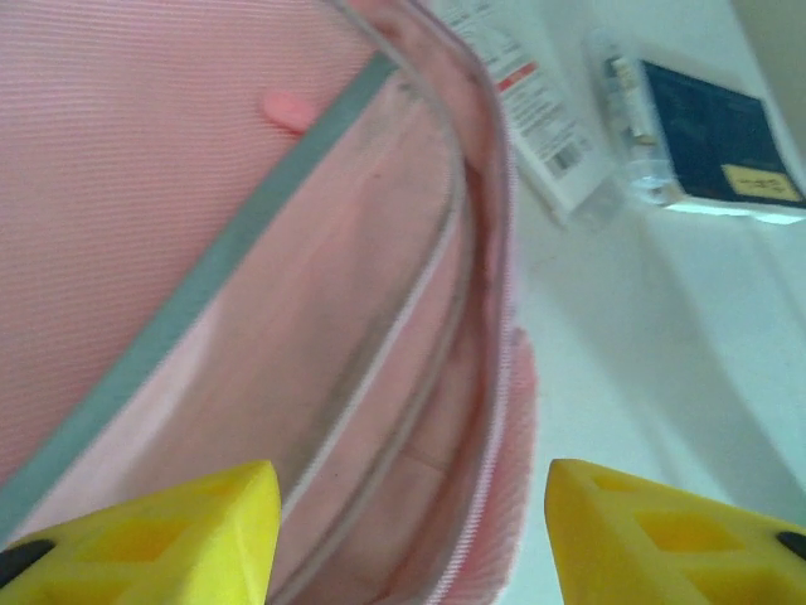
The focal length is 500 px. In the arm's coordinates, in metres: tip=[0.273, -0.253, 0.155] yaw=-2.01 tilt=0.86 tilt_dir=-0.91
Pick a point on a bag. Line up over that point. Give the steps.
Bag: at (315, 327)
Spot straight below the gripper: (296, 473)
Offset right in the image ≈ 0.004 m
Offset up in the image ≈ 0.050 m
Image right, in the arm's axes = (cos(yaw), sin(yaw)) = (cos(-2.01), sin(-2.01)) = (-0.425, -0.905)
Image up, in the arm's axes = (-sin(yaw), cos(yaw)) = (0.905, -0.425)
Move = offset right × image right + offset up × image up = 0.004 × (-0.425, -0.905) + 0.050 × (0.905, -0.425) = (0.044, -0.025) m
New position = tip + move = (0.273, -0.253) + (0.044, -0.025) = (0.317, -0.278) m
Length of the move = √(0.044² + (-0.025)²) = 0.051 m
Lined up already (within 0.02 m)? 0.051 ≥ 0.02, so no
